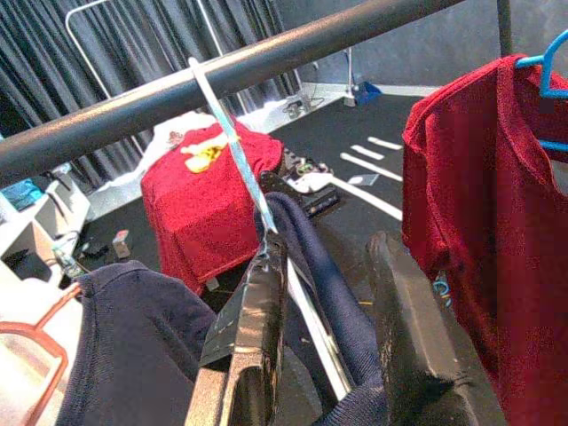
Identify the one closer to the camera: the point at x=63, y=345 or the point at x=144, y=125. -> the point at x=144, y=125
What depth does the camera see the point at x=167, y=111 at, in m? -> 0.192m
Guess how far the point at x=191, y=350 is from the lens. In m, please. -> 0.318m
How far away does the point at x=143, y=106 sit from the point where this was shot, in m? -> 0.186m
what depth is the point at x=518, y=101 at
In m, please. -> 0.334m
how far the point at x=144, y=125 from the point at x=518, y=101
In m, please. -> 0.331m
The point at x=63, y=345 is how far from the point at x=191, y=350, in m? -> 0.102m
